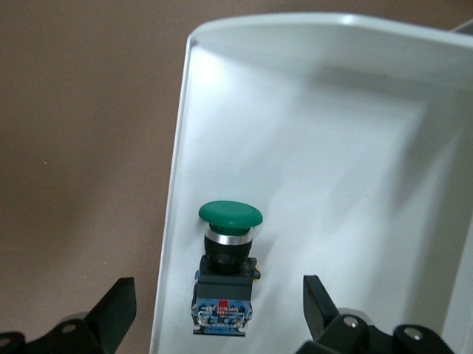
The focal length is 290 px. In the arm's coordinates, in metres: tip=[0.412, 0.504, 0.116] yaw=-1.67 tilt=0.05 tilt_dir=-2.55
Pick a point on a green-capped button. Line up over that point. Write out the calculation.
Green-capped button: pixel (229, 217)
Where the gripper would land: (219, 277)
Error right in the image ≈ 0.006 m
Error up in the image ≈ 0.037 m
Image right, in the arm's axes = (cos(yaw), sin(yaw)) = (cos(-1.67), sin(-1.67)) = (-0.099, -0.995)
Image up, in the arm's axes = (-sin(yaw), cos(yaw)) = (0.995, -0.099)
Move = error right × image right + error up × image up = 0.006 × (-0.099, -0.995) + 0.037 × (0.995, -0.099) = (0.036, -0.010) m
New position = tip + move = (0.412, 0.504) + (0.036, -0.010) = (0.448, 0.494) m
Distance to move = √(0.036² + (-0.010)²) = 0.037 m
Lined up before the move (within 0.02 m)? 0.037 ≥ 0.02, so no
